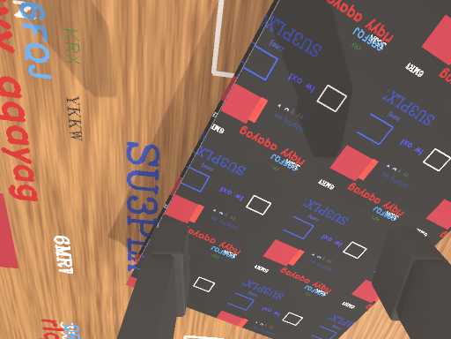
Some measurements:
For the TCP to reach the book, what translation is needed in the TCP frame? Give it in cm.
The fingertips need to go 1.7 centimetres right, 1.9 centimetres up and 3.2 centimetres forward.
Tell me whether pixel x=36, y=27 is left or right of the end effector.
That's left.
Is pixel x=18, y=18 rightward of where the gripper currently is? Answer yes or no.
no
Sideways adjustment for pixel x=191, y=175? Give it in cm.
Maybe 3.4 centimetres left.
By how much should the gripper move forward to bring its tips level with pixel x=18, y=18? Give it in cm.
Estimated 4.8 centimetres.
